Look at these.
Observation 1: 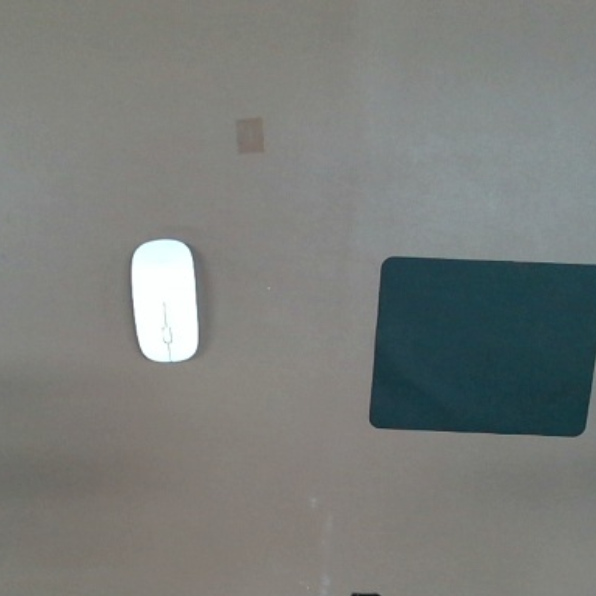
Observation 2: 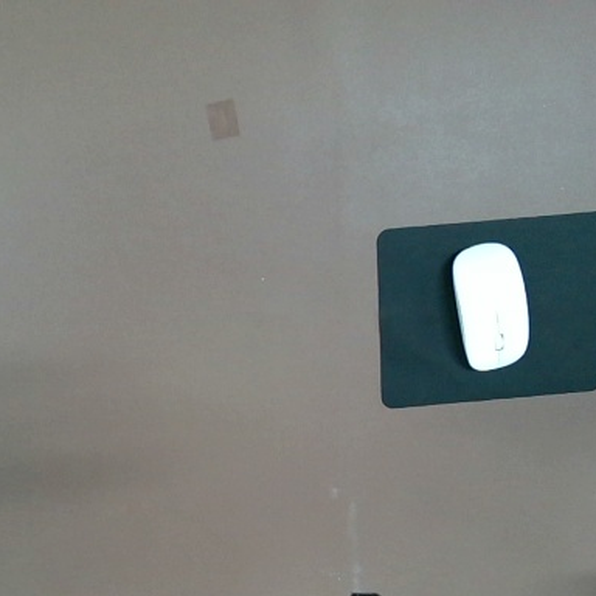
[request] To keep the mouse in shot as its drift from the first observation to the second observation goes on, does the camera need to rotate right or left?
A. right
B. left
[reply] A. right
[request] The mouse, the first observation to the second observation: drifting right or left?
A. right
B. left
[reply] A. right
